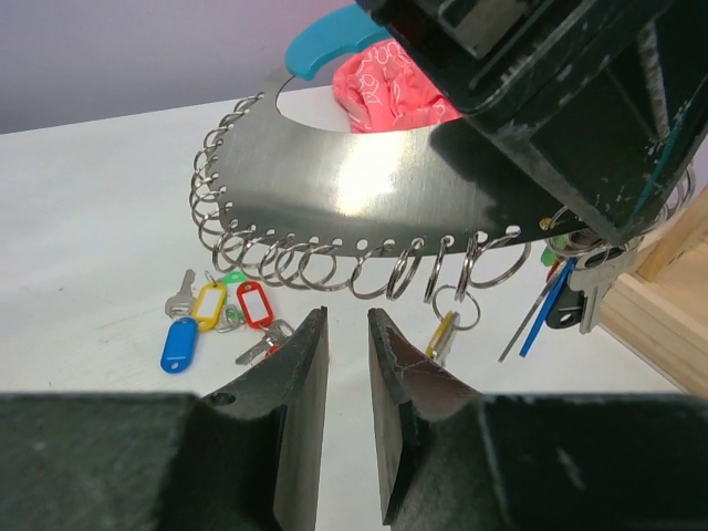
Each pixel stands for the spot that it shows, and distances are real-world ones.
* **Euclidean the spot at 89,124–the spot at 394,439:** 63.5 cm
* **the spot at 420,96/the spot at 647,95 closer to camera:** The spot at 647,95
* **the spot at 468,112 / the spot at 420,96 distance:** 56.2 cm
